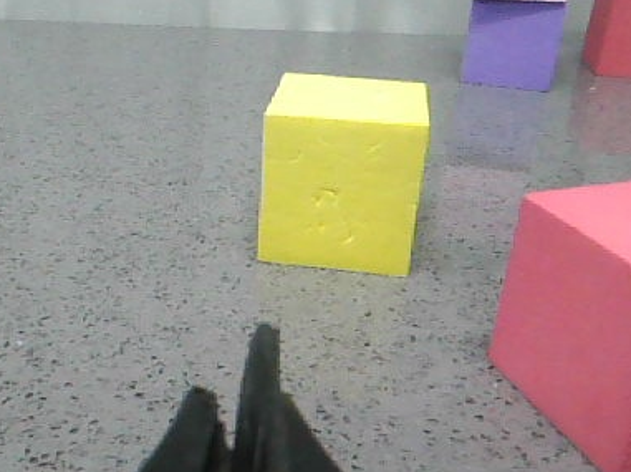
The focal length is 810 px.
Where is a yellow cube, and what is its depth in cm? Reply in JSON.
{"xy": [346, 139], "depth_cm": 29.6}
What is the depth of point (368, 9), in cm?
72.0
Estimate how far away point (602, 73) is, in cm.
60.6
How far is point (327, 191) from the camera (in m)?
0.306
